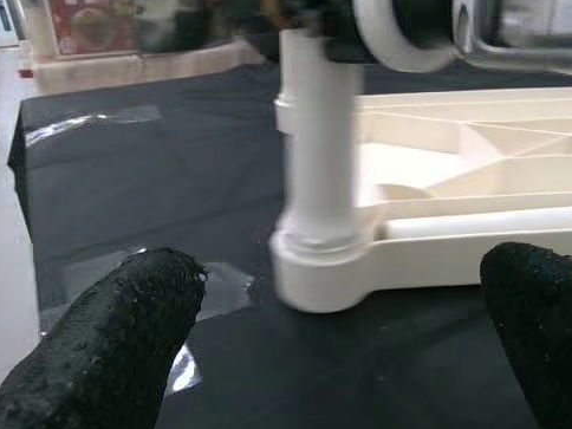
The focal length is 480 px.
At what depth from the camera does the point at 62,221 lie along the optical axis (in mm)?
420

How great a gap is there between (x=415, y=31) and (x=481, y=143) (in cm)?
27.4

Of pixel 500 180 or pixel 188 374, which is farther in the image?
pixel 500 180

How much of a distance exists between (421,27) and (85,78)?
1178mm

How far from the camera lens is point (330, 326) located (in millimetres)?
275

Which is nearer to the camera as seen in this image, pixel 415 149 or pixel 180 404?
pixel 180 404

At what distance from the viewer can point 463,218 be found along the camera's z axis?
0.963 ft

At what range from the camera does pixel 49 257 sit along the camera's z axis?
0.369 m

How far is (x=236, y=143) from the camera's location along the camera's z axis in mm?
573

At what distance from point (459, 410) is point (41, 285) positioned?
0.278 metres

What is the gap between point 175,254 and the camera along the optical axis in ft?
0.310

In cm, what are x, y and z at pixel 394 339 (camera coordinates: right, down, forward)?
(5.9, 6.9, 26.1)

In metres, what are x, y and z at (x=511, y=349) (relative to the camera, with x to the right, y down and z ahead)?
(0.042, 0.025, 0.088)

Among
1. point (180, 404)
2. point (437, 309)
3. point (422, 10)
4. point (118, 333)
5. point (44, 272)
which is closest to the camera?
point (118, 333)

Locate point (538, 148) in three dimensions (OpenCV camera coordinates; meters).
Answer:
(0.207, -0.054, 0.389)

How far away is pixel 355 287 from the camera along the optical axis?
27.7cm

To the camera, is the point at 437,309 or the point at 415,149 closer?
the point at 437,309

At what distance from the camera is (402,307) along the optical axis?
0.285 metres

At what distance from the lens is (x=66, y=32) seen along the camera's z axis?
3.840 ft

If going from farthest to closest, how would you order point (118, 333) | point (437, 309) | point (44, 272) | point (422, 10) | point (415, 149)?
point (415, 149) > point (44, 272) > point (437, 309) > point (422, 10) > point (118, 333)

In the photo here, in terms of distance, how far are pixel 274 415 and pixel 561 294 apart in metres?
0.177

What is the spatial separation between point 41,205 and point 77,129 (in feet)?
0.744
